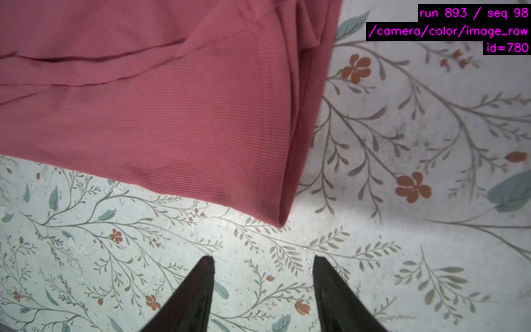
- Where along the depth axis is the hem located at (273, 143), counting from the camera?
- approximately 11.8 cm
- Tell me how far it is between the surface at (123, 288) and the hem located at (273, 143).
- approximately 22.4 cm
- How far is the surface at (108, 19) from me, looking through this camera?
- approximately 13.3 cm
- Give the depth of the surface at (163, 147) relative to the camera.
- approximately 14.0 cm
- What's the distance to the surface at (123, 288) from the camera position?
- approximately 19.9 cm
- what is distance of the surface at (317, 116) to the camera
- approximately 11.9 cm
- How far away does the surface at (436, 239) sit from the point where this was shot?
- approximately 11.5 cm
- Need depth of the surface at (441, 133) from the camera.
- approximately 10.6 cm
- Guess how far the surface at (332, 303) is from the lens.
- approximately 6.9 cm
